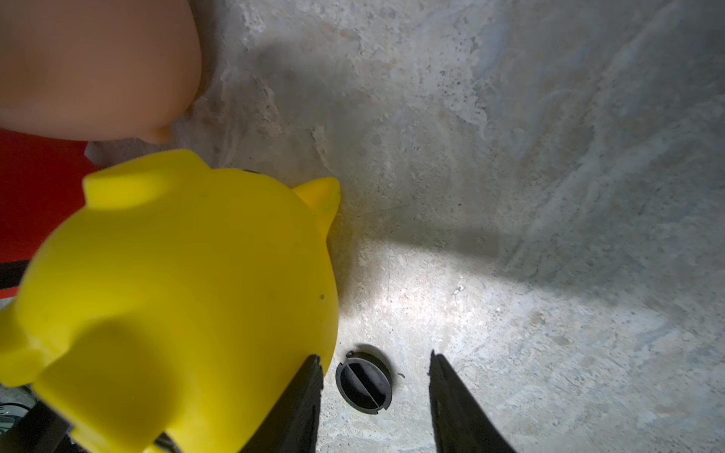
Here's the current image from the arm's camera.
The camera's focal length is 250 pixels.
offset to the yellow piggy bank at <170, 315>, gripper frame - Left: 58 millimeters; up: 33 millimeters; back: 8 millimeters
